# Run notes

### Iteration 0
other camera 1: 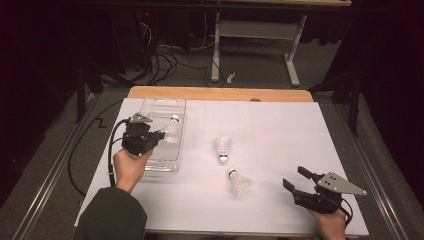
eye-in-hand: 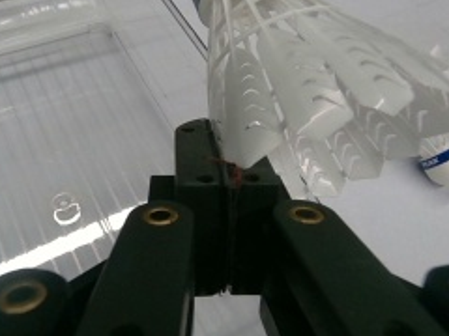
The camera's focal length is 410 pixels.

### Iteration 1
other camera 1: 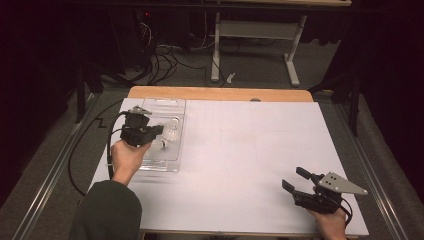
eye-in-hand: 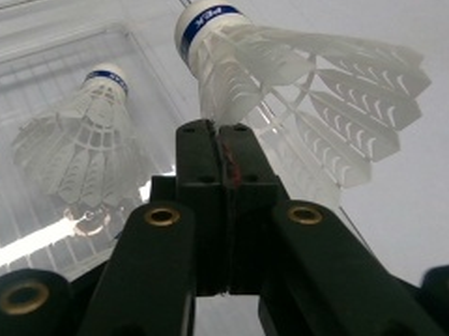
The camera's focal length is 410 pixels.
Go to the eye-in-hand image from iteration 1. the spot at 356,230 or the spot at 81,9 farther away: the spot at 81,9
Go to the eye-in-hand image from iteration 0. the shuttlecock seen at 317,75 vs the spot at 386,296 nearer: the spot at 386,296
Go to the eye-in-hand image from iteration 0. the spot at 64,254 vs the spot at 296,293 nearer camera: the spot at 296,293
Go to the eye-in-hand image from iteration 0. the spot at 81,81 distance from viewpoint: 0.254 metres
